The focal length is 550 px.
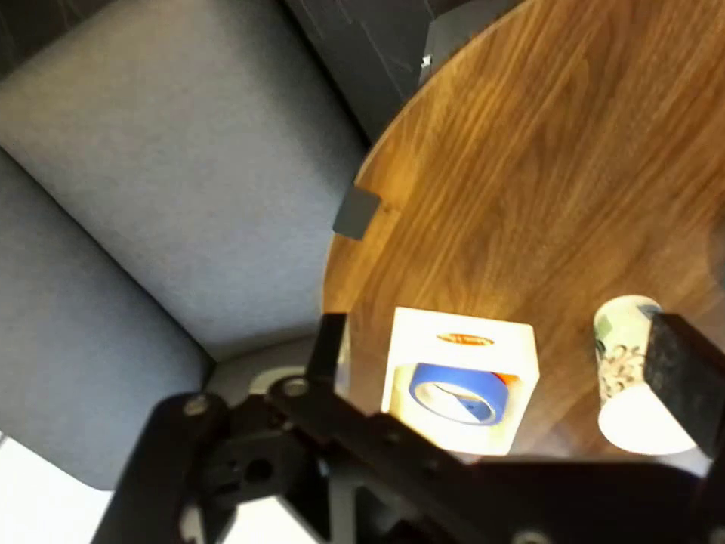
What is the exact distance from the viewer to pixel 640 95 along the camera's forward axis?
14.71 inches

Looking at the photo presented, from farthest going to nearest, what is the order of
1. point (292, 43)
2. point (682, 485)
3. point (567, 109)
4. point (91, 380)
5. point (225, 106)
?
1. point (91, 380)
2. point (292, 43)
3. point (225, 106)
4. point (567, 109)
5. point (682, 485)

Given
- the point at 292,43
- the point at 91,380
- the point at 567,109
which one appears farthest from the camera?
the point at 91,380

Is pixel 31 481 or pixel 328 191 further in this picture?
pixel 31 481

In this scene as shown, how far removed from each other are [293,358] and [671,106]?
1.23 meters

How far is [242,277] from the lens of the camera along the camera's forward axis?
136.9 centimetres

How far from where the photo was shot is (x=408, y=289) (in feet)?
1.68

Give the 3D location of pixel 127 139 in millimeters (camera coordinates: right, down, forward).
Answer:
(-486, -275, 1179)

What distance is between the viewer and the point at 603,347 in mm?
462

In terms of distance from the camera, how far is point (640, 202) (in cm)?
42.3

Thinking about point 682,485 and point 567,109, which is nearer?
point 682,485

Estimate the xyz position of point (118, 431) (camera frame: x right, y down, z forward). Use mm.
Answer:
(-596, 390, 1390)

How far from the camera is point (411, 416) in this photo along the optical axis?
584 mm

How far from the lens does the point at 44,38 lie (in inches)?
59.12

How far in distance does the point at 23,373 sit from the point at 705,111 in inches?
53.62

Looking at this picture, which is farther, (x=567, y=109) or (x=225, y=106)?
(x=225, y=106)

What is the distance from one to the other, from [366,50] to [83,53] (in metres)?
0.64

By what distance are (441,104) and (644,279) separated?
9.33 inches

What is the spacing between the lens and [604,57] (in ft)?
1.19

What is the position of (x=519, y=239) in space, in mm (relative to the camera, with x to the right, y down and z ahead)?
(133, -27, 462)

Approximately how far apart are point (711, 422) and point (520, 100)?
1.011 ft

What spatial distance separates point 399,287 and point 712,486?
438 mm

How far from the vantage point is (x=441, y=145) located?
0.42 metres
